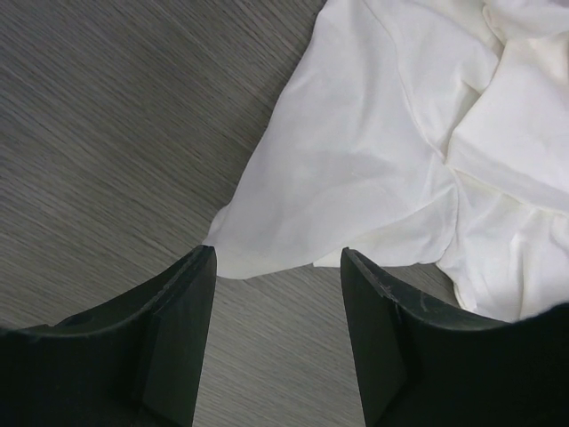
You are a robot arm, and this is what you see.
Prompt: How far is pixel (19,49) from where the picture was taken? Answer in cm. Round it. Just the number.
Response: 18

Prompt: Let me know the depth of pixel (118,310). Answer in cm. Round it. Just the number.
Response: 8

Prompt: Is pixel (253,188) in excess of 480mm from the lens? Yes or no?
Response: no

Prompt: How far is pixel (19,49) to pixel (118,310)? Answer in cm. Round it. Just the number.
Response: 18

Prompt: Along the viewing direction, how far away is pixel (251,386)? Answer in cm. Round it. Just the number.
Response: 25

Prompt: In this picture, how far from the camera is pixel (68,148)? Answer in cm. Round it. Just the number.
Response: 20

